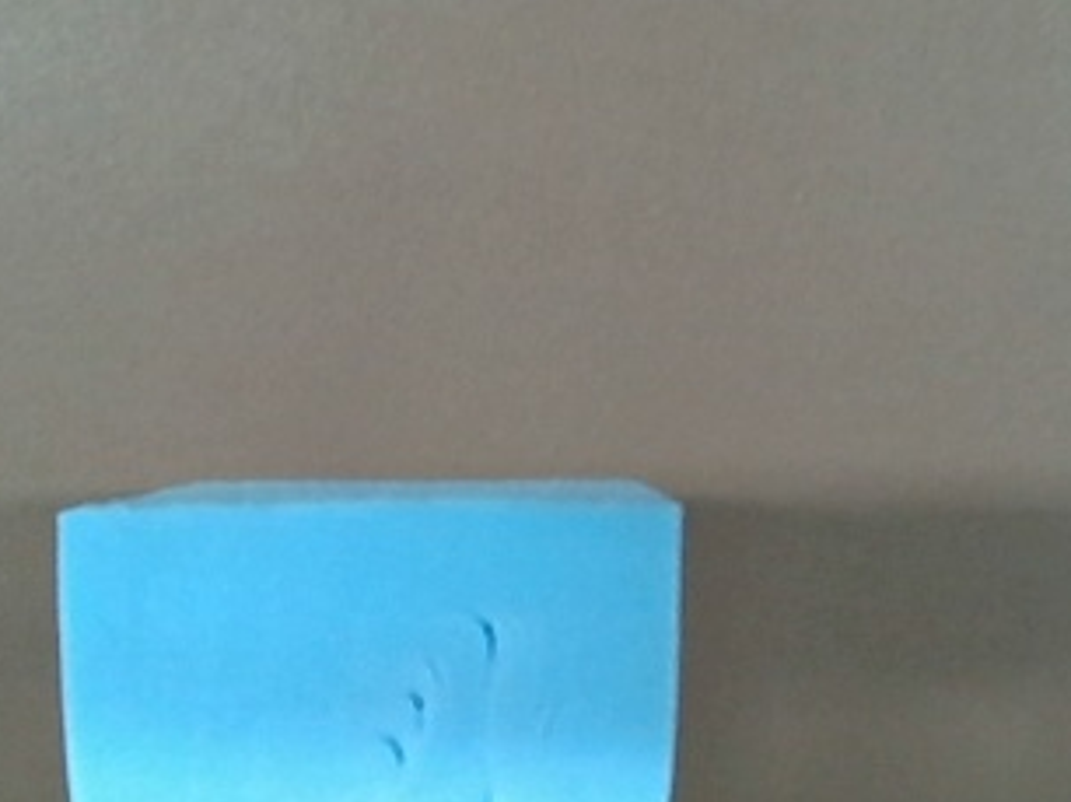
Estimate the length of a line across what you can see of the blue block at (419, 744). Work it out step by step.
Physical span ≈ 5.7 cm
Edges: (68, 744), (670, 744)
Apparent span = 670 − 68 = 602 px
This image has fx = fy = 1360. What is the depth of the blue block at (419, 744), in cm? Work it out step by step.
Depth = focal length × physical span / apparent span = 1360 × 5.7 / 602 = 12.9 cm
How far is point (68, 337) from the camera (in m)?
0.207
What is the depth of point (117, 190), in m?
0.204
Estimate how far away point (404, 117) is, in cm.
20.4
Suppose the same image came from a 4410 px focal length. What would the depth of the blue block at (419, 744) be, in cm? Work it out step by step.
Depth = focal length × physical span / apparent span = 4410 × 5.7 / 602 = 41.8 cm
